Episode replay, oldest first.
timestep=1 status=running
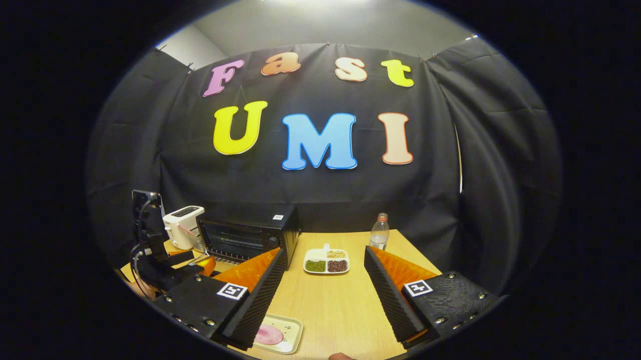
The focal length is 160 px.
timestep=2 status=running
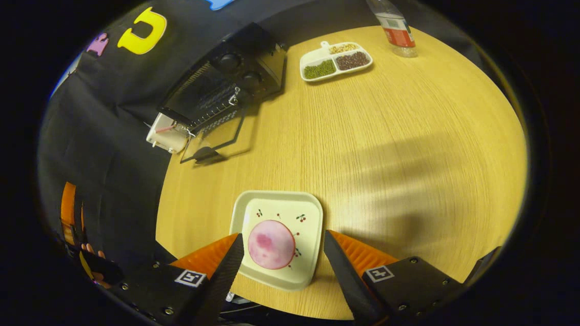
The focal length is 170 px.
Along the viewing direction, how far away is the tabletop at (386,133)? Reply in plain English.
18.6 cm from the camera.
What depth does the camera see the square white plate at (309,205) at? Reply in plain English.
That's 20.8 cm.
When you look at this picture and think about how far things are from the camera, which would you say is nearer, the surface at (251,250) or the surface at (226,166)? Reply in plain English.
It looks like the surface at (251,250) is nearer.
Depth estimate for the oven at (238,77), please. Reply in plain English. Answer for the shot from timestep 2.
It's roughly 27.8 cm from the lens.
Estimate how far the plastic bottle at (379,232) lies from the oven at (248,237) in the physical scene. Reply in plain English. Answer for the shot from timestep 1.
It comes to 46.3 cm.
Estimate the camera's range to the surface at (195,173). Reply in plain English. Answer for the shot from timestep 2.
The camera is 41.5 cm from the surface at (195,173).
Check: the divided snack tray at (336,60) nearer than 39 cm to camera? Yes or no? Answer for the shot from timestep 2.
Yes.
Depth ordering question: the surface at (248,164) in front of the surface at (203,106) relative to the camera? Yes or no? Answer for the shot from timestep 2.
Yes.
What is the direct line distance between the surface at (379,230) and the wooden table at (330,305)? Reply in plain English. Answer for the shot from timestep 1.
They're about 28.1 cm apart.
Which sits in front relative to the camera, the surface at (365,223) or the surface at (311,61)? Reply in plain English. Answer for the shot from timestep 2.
It's the surface at (365,223).
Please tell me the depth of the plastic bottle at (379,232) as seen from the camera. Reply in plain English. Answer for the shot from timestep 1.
Estimated at 43.9 cm.
